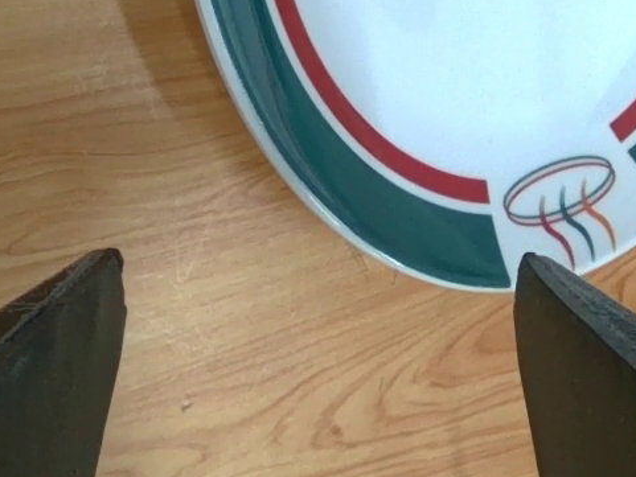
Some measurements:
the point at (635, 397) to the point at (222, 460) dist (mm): 141
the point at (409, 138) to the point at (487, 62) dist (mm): 30
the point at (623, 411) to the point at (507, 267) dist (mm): 122
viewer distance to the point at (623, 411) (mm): 96
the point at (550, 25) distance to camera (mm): 221
